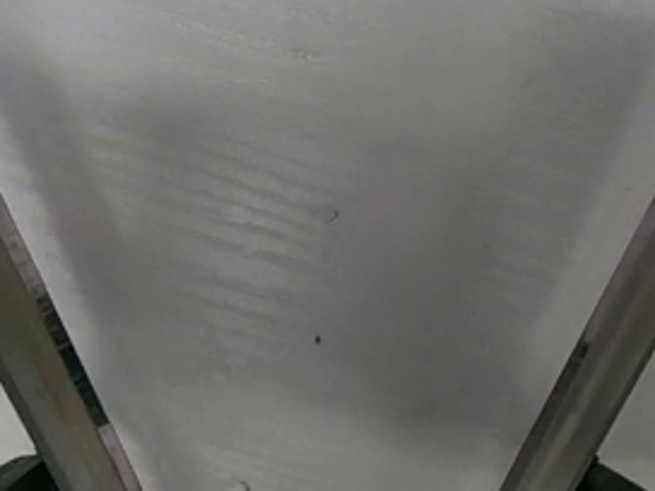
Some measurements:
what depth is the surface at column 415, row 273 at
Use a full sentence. From the lens, the surface at column 415, row 273 is about 14.4 centimetres away.
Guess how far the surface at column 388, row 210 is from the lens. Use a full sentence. From where the picture was taken, the surface at column 388, row 210 is about 14.1 centimetres away.
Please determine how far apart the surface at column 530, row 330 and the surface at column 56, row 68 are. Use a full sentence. The estimated distance from the surface at column 56, row 68 to the surface at column 530, row 330 is 8.0 centimetres.
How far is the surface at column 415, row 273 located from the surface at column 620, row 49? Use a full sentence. The 3D distance between the surface at column 415, row 273 and the surface at column 620, row 49 comes to 4.2 centimetres.
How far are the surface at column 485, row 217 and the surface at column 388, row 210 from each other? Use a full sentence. From the surface at column 485, row 217 to the surface at column 388, row 210 it is 1.4 centimetres.
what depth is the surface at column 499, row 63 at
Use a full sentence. The picture puts the surface at column 499, row 63 at a depth of 13.1 centimetres.
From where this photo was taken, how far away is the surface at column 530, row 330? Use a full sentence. The camera's distance to the surface at column 530, row 330 comes out to 14.5 centimetres.
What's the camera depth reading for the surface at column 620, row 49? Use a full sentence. The surface at column 620, row 49 lies at roughly 12.8 centimetres from the camera.
